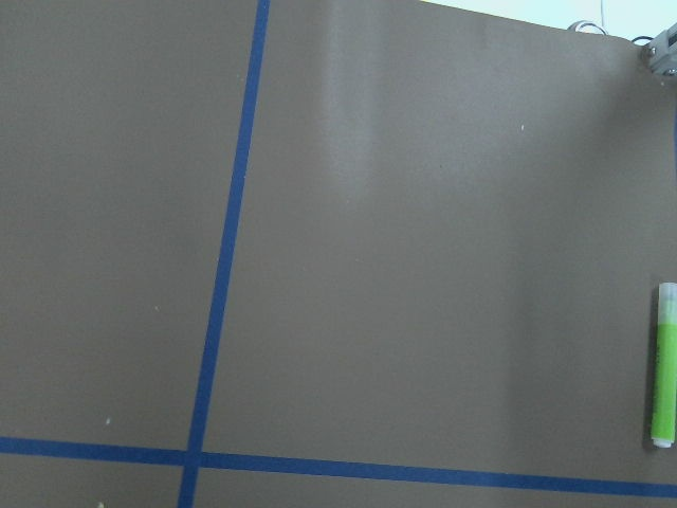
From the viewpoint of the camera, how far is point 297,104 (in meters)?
0.40

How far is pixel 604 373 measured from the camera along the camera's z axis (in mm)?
401

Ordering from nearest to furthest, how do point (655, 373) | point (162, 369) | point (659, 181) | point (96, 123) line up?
1. point (162, 369)
2. point (96, 123)
3. point (655, 373)
4. point (659, 181)

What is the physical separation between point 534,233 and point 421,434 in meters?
0.19

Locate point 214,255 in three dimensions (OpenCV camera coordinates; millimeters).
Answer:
(-93, 0, 368)

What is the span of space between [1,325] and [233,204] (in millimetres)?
178

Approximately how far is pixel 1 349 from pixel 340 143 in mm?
287

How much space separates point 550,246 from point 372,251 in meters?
0.15

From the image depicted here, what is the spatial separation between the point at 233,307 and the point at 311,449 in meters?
0.12

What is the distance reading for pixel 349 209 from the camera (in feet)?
1.29

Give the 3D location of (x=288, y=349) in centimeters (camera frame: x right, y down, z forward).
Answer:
(-3.7, 6.9, 36.3)

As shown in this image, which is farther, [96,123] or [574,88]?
[574,88]

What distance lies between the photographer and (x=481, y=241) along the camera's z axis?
40.7 cm

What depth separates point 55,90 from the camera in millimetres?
373

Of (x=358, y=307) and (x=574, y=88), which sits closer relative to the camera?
(x=358, y=307)

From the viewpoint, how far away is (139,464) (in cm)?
33.1

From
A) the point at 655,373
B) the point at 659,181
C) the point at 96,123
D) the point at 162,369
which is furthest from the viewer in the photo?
the point at 659,181

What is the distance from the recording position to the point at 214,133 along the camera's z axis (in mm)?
387

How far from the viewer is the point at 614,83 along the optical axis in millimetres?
462

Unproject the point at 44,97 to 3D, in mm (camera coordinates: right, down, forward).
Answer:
(-223, -120, 371)

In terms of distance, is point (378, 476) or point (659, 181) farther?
point (659, 181)

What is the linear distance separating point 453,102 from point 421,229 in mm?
121

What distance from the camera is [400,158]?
41.0 centimetres
